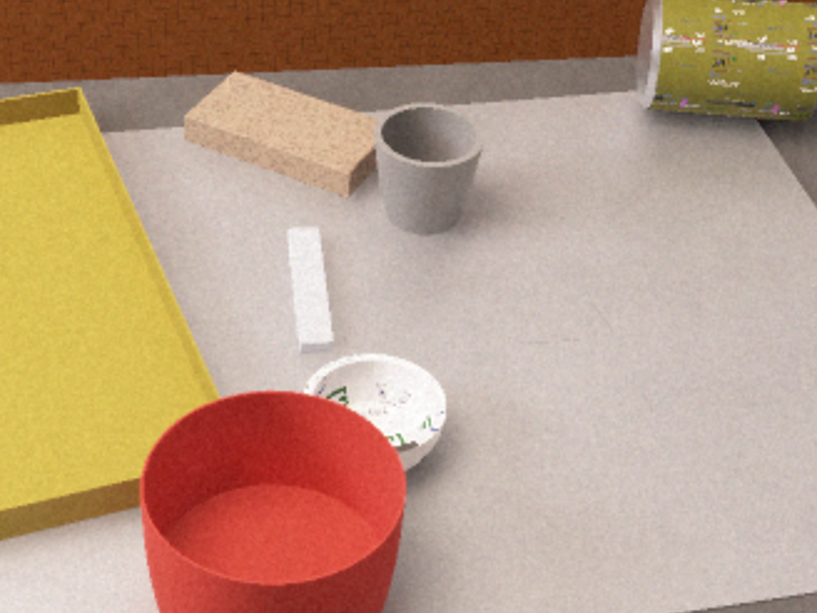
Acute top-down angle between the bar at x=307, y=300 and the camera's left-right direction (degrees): 83 degrees
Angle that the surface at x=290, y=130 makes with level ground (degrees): 0 degrees
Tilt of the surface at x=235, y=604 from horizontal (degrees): 89 degrees
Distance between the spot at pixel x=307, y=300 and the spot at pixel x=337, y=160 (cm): 11.4 cm
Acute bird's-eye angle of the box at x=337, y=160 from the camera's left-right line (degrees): 26 degrees
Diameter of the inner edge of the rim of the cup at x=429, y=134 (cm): 5.4 cm
